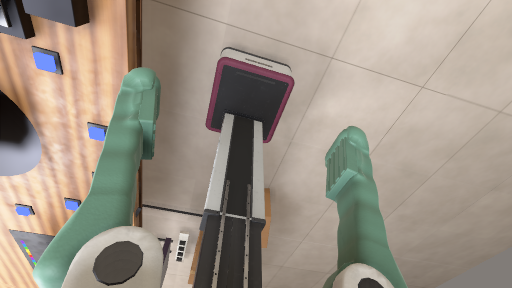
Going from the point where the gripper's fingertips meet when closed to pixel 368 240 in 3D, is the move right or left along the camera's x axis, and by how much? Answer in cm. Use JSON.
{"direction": "right", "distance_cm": 4.1}

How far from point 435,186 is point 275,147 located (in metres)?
1.408

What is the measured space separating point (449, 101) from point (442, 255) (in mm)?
2121

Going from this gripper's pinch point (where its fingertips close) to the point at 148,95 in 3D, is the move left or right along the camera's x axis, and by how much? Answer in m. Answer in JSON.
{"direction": "left", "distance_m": 0.046}

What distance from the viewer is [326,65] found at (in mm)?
1321

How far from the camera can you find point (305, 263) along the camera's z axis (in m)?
2.758

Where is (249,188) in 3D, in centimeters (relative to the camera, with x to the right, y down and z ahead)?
(-2.4, 16.3, 85.4)

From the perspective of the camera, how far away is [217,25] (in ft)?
3.929

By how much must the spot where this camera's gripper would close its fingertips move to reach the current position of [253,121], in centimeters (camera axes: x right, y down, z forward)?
(-1.1, -10.5, 109.2)

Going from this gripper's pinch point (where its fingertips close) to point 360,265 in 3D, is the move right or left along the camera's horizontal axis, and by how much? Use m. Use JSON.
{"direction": "right", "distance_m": 0.033}

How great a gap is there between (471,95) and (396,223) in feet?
4.426

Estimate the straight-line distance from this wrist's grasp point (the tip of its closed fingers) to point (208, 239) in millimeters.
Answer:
623

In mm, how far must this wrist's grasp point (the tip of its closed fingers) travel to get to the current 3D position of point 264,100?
1076

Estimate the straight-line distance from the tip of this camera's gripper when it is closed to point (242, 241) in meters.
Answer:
0.639

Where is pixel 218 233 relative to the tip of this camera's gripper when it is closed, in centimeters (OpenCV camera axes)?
(-10.9, 28.0, 55.8)

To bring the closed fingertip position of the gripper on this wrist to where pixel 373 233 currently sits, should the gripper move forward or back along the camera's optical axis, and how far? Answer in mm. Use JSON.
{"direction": "back", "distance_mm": 52}

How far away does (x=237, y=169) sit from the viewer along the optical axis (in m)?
0.918

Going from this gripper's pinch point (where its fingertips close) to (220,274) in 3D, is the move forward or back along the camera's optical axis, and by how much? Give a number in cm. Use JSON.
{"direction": "forward", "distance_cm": 47.2}

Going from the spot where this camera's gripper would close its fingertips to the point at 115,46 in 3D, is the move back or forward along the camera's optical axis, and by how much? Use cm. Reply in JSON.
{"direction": "forward", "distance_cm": 39.5}

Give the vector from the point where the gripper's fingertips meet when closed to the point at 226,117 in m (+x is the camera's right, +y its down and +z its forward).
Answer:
(-0.148, -0.121, 1.049)
